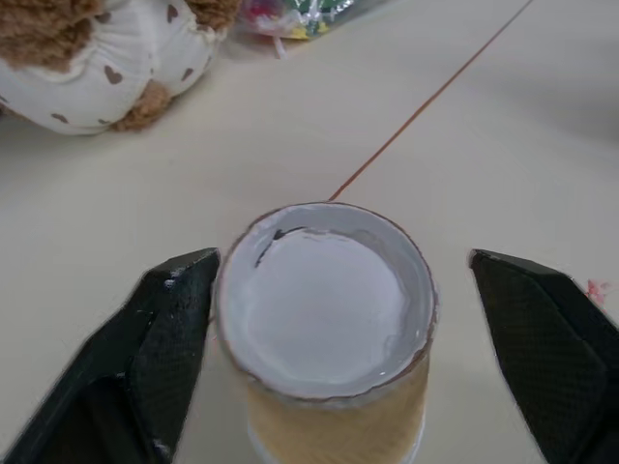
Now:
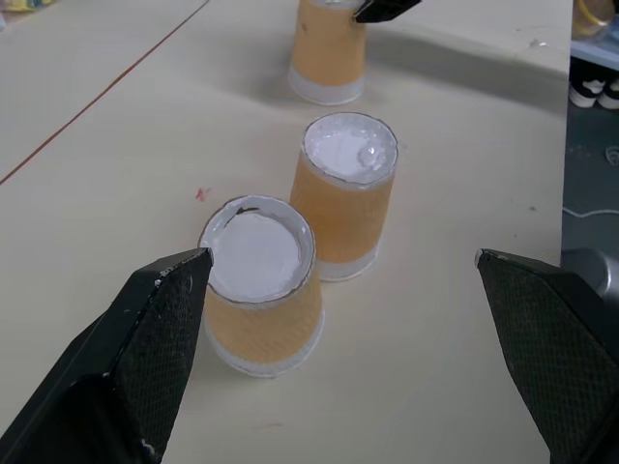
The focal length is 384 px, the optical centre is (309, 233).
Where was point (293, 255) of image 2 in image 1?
moved
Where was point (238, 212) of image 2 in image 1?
moved
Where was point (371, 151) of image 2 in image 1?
out of view
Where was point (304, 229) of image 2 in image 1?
moved
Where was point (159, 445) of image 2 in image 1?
on the gripper
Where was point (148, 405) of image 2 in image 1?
on the gripper
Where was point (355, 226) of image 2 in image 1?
out of view
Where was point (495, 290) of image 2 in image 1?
on the gripper
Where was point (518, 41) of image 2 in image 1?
out of view
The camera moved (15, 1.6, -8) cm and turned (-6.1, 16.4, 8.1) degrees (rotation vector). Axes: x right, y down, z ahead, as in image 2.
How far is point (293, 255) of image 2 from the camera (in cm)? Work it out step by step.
Match in image 1: it moved, so can't triangulate
Depth by eye: about 16.7 cm
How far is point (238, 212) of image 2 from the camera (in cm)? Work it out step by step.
Match in image 1: it moved, so can't triangulate
Depth by eye: about 17.4 cm
